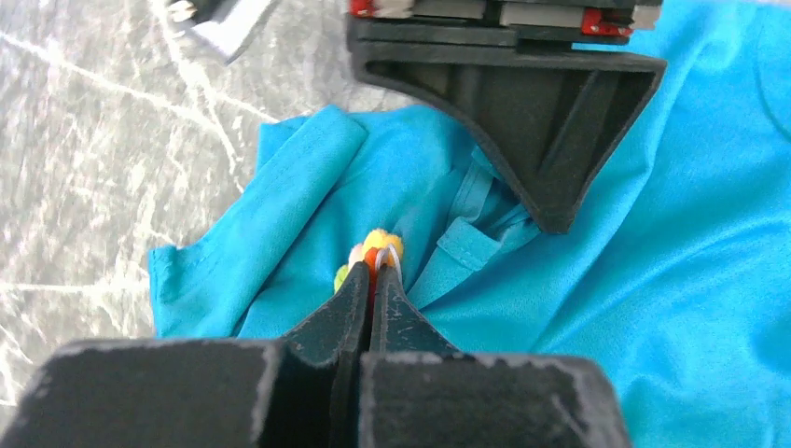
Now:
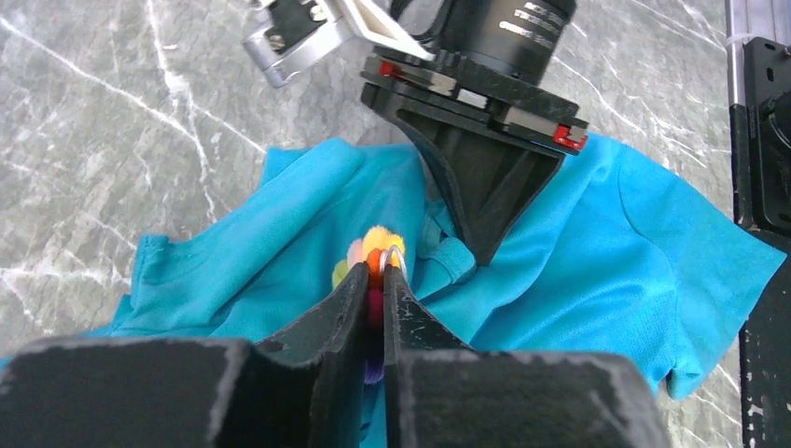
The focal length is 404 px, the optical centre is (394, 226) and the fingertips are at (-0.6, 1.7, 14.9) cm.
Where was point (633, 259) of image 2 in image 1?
[773, 180]
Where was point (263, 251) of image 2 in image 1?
[271, 252]
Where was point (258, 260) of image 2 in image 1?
[269, 262]
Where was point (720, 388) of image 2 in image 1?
out of view
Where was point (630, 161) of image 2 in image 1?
[777, 28]
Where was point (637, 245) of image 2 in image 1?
[781, 159]
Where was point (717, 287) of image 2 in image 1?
out of view
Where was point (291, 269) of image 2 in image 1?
[304, 264]
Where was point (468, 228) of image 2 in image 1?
[526, 191]
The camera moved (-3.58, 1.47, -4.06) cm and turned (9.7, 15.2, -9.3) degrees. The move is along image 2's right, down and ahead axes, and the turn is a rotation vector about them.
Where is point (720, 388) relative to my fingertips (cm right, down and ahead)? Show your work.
Match in image 1: out of view, so can't triangulate
Estimated depth ≈ 26.4 cm
Right of the camera ≈ 21.6 cm
Down from the camera ≈ 10.8 cm
Offset = (right, down, depth) − fingertips = (21.6, 10.8, 26.4) − (-0.6, 1.7, 14.9) = (22.2, 9.1, 11.5) cm
Is that point where the fingertips would close? no
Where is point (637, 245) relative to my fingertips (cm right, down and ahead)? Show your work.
Match in image 1: (781, 159)
Lens distortion: small
With the camera's turn undone = (781, 159) rotated by (-9.7, -15.2, 9.3) degrees = (613, 278)
Shift in y = 278 − 245 = 33 px
Pixels from centre = 278 − 226 = 52 px
Depth = (focal length × move down − pixels from centre × move ahead) / shift = (404 × 1.47 − 52 × (-4.06)) / 33 = (593.88 − (-211.12)) / 33 = 805 / 33 = 24.4 cm
Right of the camera = (x − centre x) × depth / focal length = (637 − 394) × 24.4 / 404 = 14.7 cm
Down from the camera = (y − centre y) × depth / focal length = (245 − 226) × 24.4 / 404 = 1.1 cm
Offset = (right, down, depth) − fingertips = (14.7, 1.1, 24.4) − (-0.6, 1.7, 14.9) = (15.3, -0.6, 9.5) cm
Is that point where the fingertips would close? no
